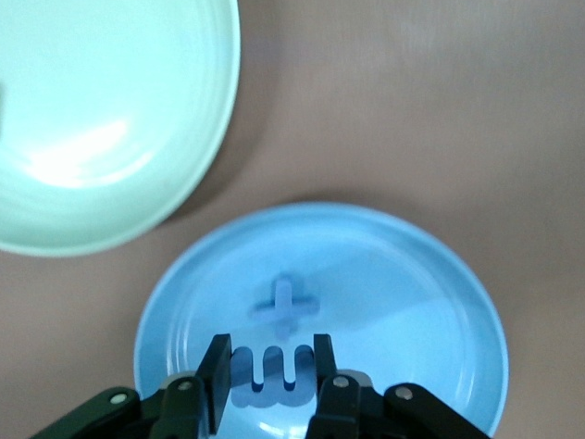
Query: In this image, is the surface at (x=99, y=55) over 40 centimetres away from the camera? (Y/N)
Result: N
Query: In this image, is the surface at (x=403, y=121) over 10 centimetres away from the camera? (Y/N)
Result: Y
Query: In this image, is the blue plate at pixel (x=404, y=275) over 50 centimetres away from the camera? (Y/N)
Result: N
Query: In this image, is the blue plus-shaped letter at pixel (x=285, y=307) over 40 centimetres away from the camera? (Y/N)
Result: N
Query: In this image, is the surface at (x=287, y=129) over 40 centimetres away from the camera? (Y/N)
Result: N
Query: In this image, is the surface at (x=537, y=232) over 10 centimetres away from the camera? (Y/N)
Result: Y
